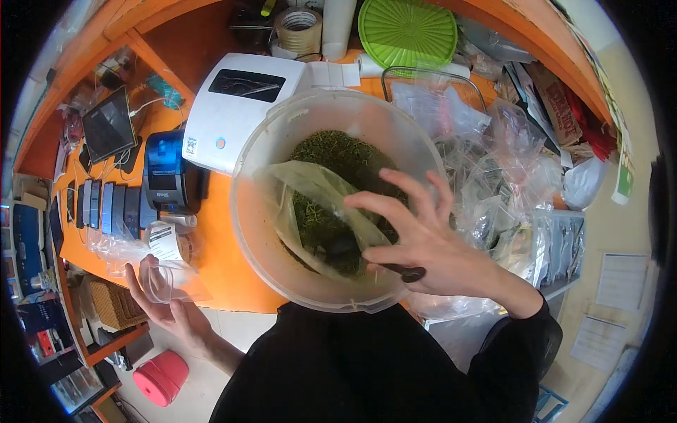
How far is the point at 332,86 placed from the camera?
0.460m

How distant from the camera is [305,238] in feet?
1.010

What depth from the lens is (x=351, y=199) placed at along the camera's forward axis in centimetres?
18.4

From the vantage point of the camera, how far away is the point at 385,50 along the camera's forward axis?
15.38 inches

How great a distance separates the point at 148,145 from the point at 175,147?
0.291ft

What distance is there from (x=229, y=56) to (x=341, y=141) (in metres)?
0.266

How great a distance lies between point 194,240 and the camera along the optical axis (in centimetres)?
42.2

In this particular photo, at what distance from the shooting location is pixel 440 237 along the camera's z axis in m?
0.173

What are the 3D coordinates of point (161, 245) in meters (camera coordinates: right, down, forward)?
(-0.350, 0.072, 0.337)

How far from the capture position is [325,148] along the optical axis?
32.9 centimetres

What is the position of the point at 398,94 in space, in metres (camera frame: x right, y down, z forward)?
(0.147, -0.265, 0.433)

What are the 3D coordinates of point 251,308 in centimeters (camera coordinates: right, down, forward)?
(-18.4, 22.1, 42.8)

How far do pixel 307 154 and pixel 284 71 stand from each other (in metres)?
0.144

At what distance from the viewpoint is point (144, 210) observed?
1.334 ft

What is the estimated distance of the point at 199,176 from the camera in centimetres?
41.0
